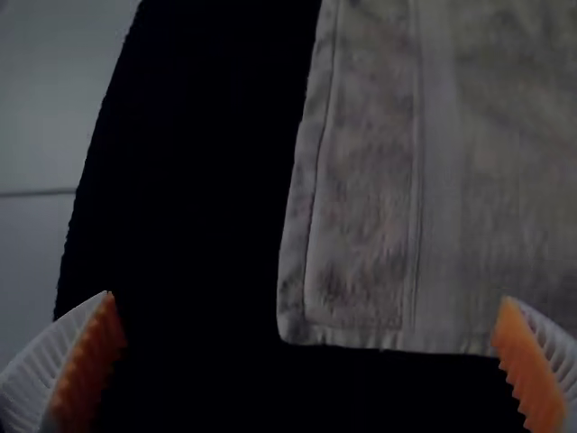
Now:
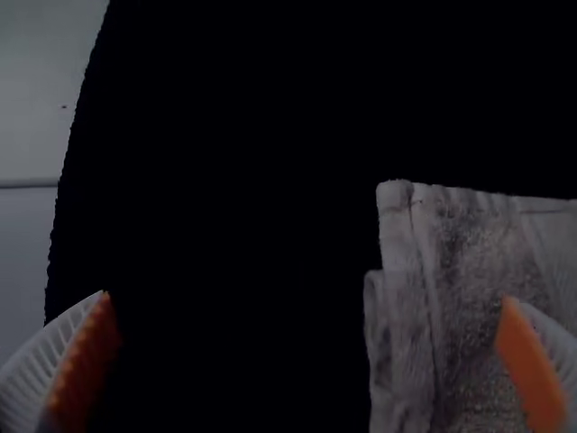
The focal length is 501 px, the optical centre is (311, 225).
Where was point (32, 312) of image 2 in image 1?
[53, 272]
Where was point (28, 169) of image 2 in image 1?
[58, 181]
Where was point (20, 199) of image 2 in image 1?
[52, 201]
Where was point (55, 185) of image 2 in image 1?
[75, 192]
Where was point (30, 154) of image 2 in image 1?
[59, 172]
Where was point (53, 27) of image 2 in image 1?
[78, 84]
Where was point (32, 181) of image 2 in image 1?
[60, 190]
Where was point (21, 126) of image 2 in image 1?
[54, 154]
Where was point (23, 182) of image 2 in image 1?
[55, 190]
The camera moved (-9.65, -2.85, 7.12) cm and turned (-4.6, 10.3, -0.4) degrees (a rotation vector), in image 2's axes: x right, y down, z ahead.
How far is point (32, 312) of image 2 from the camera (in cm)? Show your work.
In image 1: (53, 272)
Lens distortion: too large to triangulate
Depth ≈ 17.4 cm
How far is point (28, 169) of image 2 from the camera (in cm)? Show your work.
In image 1: (58, 181)
Lens distortion: too large to triangulate
Depth ≈ 19.2 cm
